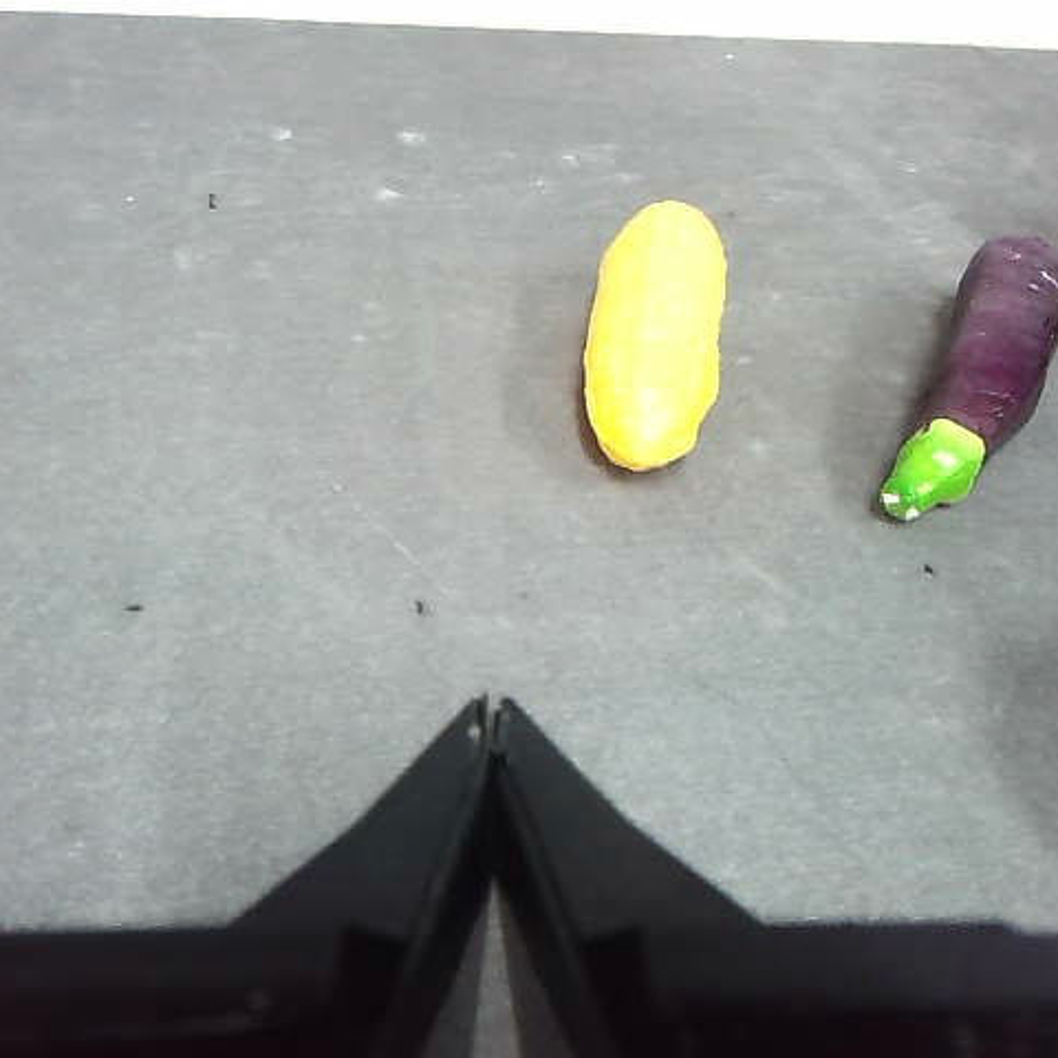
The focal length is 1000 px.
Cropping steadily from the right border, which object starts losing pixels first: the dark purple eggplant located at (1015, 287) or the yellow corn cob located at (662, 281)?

The dark purple eggplant.

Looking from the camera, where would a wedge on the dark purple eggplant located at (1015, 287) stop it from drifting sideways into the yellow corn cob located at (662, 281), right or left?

Left.

